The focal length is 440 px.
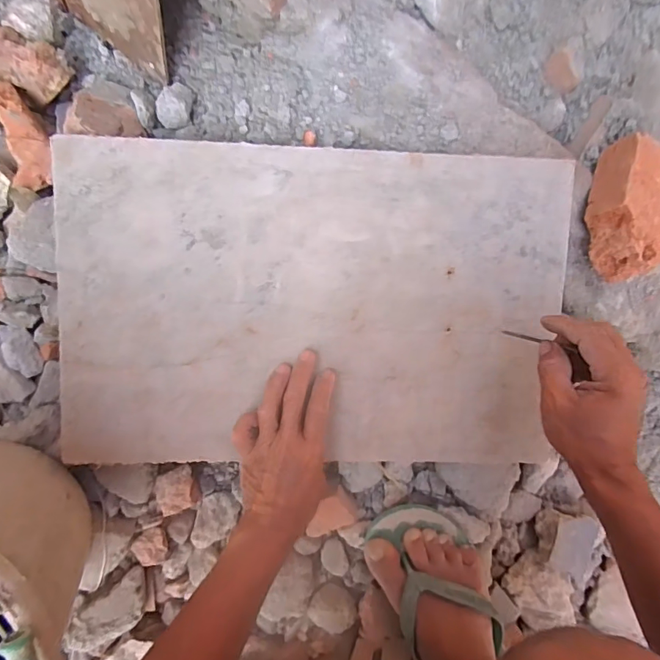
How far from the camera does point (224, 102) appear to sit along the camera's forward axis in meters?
0.417

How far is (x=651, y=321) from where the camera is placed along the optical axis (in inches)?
18.09

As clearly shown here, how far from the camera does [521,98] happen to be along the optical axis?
0.457 metres

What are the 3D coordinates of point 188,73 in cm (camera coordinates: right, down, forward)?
(-13.4, -24.2, 41.8)

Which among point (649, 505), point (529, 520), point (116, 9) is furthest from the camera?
point (529, 520)

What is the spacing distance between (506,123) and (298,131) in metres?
0.205

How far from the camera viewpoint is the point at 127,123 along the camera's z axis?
411mm

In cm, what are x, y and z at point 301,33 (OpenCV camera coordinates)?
(-2.5, -26.1, 39.1)

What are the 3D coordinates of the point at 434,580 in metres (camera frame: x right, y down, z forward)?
(0.107, 0.257, 0.453)

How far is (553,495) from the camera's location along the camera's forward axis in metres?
0.527

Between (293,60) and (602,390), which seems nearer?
(602,390)

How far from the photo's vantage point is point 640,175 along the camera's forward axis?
406 millimetres

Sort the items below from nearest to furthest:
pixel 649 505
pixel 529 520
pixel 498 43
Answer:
pixel 649 505
pixel 498 43
pixel 529 520

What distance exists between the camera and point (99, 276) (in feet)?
1.332

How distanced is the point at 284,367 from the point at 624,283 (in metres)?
0.360

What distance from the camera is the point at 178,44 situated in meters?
0.414

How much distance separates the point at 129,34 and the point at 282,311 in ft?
0.901

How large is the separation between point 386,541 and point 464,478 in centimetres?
10.9

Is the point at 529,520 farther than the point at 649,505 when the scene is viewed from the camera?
Yes

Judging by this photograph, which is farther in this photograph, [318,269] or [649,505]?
[318,269]

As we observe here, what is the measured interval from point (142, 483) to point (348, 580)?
253 millimetres

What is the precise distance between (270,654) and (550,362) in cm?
44.2

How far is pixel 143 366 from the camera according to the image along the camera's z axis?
41.8 centimetres
